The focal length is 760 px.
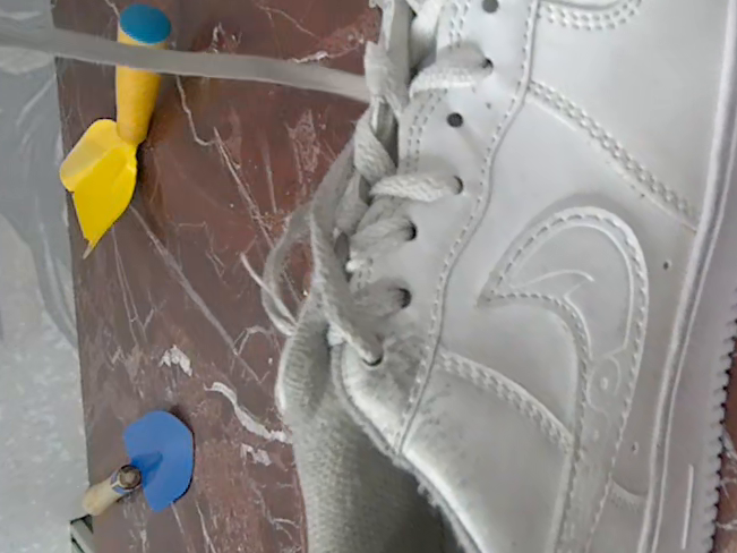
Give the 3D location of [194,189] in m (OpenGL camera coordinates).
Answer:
(-0.097, 0.049, -0.498)

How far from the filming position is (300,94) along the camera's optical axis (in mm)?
381

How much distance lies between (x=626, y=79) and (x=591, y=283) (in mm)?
44

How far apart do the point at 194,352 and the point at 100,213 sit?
128 millimetres

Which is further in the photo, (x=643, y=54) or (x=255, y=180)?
(x=255, y=180)

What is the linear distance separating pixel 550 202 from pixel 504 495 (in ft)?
0.20

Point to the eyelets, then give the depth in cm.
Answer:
[456,121], 17.3 cm

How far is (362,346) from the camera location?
0.16m

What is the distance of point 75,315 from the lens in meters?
0.73

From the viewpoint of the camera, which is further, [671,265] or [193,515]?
[193,515]

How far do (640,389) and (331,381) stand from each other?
71mm

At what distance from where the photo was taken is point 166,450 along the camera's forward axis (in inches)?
22.74

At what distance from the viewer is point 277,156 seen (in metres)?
0.41

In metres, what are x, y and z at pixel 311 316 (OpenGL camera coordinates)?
(-0.010, -0.008, -0.175)

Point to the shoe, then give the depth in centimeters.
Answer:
(555, 109), 16.7 centimeters

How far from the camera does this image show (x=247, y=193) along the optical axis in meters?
0.44

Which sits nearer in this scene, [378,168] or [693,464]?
[378,168]

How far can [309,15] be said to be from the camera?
14.44 inches

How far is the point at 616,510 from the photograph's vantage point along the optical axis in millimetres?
175
